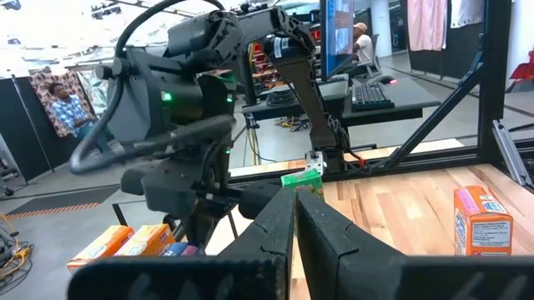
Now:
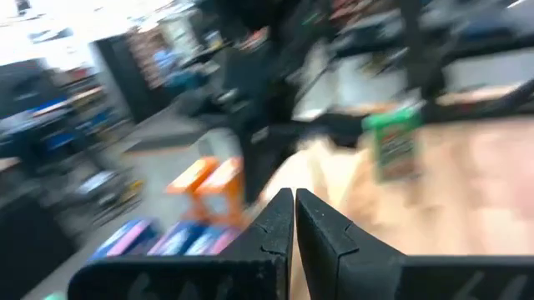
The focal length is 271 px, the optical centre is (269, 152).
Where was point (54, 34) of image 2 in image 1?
out of view
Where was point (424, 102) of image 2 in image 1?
[330, 160]
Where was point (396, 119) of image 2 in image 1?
[307, 178]
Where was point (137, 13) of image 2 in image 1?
[45, 56]
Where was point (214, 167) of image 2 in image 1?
[128, 234]
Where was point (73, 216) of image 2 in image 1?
out of view
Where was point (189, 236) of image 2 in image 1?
out of view
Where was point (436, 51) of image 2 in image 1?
[335, 119]
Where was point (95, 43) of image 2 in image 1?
out of view
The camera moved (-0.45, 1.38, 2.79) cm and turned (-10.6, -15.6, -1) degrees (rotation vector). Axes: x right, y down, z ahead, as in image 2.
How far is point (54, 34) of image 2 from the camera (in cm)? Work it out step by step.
Same point in image 1: out of view, so can't triangulate
Depth by eye ≈ 396.0 cm
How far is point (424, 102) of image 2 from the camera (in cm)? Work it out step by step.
Same point in image 1: (330, 160)
Lens distortion: small
Without the rotation = (330, 160) rotated by (10.6, 15.6, 1) degrees = (417, 109)
Parallax in x = 417 - 424 = -7 px, too small to triangulate
Depth by eye ≈ 61.6 cm
